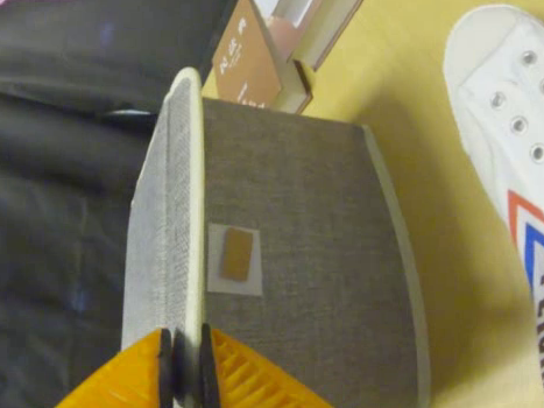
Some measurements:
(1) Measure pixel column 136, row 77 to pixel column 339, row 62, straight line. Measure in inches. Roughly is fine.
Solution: ~28 inches
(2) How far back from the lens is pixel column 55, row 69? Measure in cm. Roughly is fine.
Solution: Somewhere near 84 centimeters.
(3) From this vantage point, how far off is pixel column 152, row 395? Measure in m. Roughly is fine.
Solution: 0.09 meters.
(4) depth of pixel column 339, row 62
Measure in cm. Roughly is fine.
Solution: Roughly 38 centimeters.
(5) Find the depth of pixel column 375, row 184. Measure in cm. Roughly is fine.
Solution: That's 28 centimeters.
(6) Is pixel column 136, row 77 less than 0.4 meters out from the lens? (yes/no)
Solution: No.
